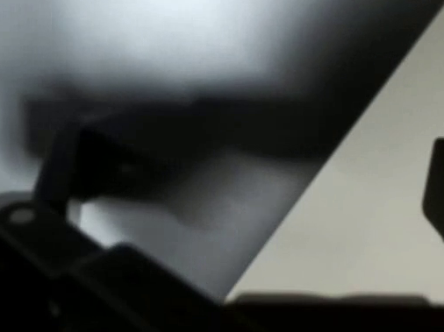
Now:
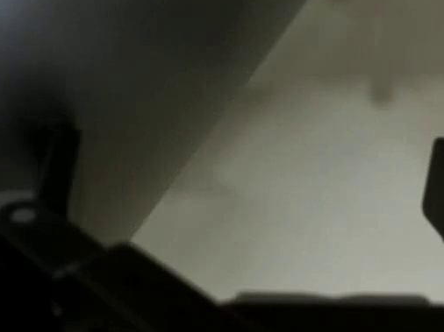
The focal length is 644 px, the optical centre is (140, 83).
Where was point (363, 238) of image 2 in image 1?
[403, 107]
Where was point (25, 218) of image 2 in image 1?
on the gripper
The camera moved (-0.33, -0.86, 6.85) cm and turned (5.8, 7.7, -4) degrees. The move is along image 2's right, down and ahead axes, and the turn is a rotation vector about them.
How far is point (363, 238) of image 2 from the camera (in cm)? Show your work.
Match in image 1: (403, 107)
Lens distortion: small
Corrected for the turn = (403, 107) rotated by (-5.8, -7.7, 4) degrees = (304, 185)
Disparity in x = 304 - 363 = -59 px
Pixels from centre = 304 - 140 = 164 px
Depth = (focal length * move right - pixels from centre * move ahead) / disparity = (644 * (-0.33) - 164 * 6.85) / (-59) = (-212.52 - 1123.4) / (-59) = -1335.92 / (-59) = 22.6 cm
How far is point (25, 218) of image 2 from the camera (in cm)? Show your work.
Match in image 1: it moves with the camera, so can't triangulate
Estimated depth ≈ 11.2 cm
